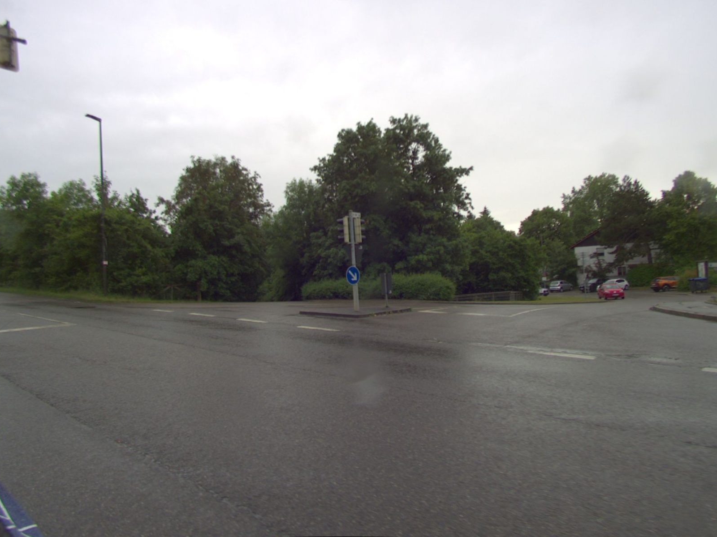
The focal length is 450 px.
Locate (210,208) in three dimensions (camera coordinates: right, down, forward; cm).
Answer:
(-1017, -403, 3047)

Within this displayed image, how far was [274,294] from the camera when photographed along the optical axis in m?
57.2

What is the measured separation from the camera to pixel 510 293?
36.5 metres

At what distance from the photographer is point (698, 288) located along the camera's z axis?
4003 centimetres

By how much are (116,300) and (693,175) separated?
62.6 m

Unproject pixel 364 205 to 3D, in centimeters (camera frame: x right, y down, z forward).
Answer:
(43, -457, 3337)

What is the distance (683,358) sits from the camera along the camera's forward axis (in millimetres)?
7539

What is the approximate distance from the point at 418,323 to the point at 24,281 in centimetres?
3901

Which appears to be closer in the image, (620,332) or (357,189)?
(620,332)

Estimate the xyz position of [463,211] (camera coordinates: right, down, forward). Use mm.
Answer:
(8234, -4358, 35296)

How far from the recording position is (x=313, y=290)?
101 ft

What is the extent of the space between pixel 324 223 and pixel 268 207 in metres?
10.6

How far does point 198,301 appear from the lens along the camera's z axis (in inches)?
1135

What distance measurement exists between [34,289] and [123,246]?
13704mm

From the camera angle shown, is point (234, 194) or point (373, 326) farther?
point (234, 194)

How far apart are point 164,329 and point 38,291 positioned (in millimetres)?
28261

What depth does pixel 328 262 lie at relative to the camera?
97.9 feet

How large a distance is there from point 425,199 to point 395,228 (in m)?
4.48

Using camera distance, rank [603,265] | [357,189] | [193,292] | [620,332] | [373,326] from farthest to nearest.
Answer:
[603,265], [357,189], [193,292], [373,326], [620,332]

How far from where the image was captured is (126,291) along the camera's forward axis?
82.0 ft

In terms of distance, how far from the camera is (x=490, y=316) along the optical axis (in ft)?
48.9

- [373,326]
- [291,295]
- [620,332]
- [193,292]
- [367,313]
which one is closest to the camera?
[620,332]

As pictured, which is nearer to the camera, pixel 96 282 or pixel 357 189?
pixel 96 282
